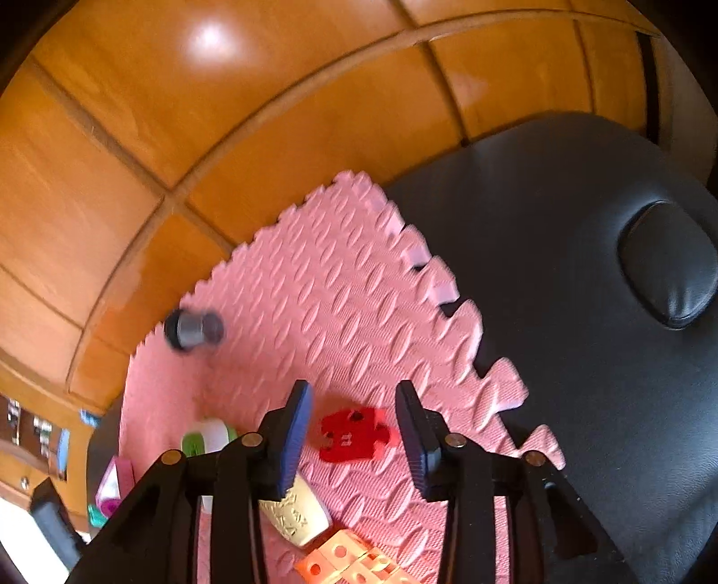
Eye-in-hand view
depth order the spot at pixel x=241, y=308 vs the spot at pixel x=232, y=255 - farther = the spot at pixel x=232, y=255
depth order the spot at pixel x=453, y=388 vs the spot at pixel x=552, y=411 - farther = the spot at pixel x=453, y=388
depth order the spot at pixel x=229, y=227 vs the spot at pixel x=301, y=485 - farther = the spot at pixel x=229, y=227
the spot at pixel x=464, y=411 z-depth = 0.138 m
